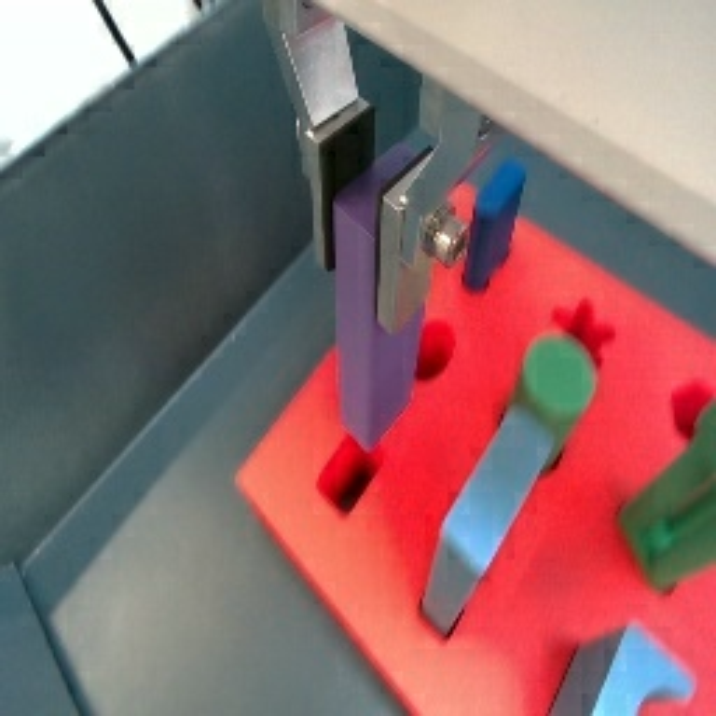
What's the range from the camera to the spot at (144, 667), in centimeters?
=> That's 25.4 cm.
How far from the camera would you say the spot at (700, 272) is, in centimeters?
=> Roughly 33.8 cm.
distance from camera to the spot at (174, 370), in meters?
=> Somewhere near 0.324 m.
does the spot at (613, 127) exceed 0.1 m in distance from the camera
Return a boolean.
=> False
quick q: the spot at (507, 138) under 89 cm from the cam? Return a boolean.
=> True
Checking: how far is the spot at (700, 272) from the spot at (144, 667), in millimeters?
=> My estimate is 446 mm.
